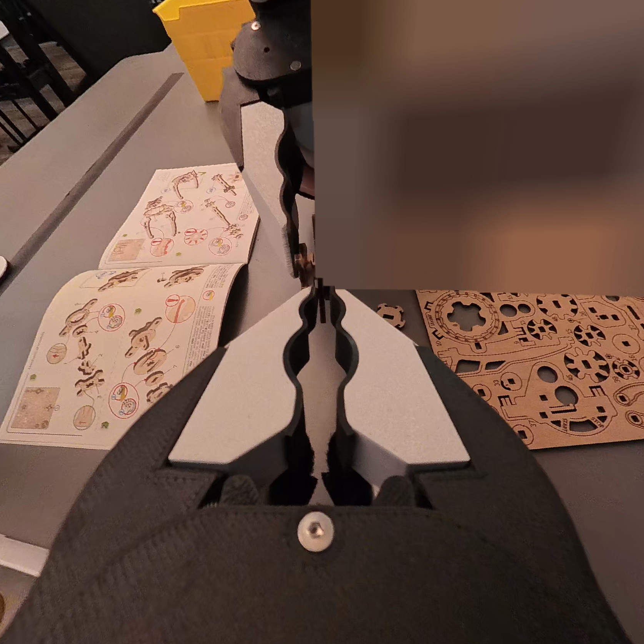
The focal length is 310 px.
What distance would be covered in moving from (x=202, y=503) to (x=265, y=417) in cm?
2.1

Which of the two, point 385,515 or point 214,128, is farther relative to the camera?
point 214,128

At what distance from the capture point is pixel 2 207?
1.201ft

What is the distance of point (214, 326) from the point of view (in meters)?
0.213

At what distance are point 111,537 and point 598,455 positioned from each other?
0.670 ft

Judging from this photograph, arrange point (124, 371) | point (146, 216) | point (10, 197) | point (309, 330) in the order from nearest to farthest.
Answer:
point (309, 330)
point (124, 371)
point (146, 216)
point (10, 197)

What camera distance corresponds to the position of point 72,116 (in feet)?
1.600

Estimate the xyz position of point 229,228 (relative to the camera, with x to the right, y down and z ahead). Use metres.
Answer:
(-0.086, -0.086, 0.284)

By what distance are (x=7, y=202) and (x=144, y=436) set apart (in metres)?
0.480

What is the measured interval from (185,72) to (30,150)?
27.2 cm

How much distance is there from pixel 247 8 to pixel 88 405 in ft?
1.424

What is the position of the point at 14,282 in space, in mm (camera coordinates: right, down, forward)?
(-285, -36, 289)

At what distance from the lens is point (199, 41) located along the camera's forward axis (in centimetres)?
37.9

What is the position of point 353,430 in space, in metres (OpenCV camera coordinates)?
(0.007, 0.025, 0.071)

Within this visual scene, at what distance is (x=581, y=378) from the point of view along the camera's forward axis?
0.569 ft

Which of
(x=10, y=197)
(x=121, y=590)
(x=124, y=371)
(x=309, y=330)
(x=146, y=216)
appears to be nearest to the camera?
(x=121, y=590)

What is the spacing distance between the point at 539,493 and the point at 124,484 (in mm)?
80

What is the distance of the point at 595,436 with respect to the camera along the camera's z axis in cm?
15.7

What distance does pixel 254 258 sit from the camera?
0.866 ft

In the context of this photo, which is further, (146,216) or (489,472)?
(146,216)

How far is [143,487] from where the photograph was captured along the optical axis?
0.202 ft

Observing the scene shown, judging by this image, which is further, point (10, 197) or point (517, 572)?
point (10, 197)

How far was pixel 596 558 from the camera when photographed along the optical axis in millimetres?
135
